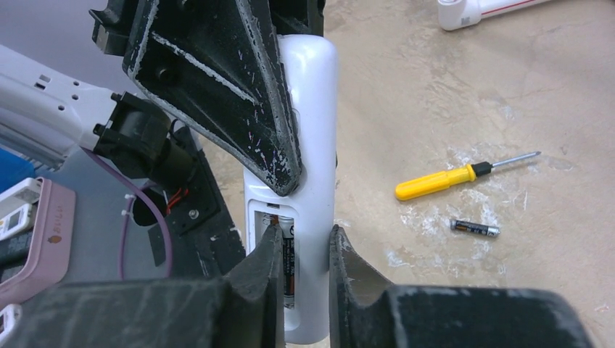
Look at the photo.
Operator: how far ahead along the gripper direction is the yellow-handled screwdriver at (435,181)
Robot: Approx. 0.14 meters.
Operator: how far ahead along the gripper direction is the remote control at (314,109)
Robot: Approx. 0.02 meters.
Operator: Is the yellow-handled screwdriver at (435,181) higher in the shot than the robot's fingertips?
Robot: Yes.
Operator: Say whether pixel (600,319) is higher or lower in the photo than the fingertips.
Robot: Lower.
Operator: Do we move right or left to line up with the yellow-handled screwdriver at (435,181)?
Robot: Right.
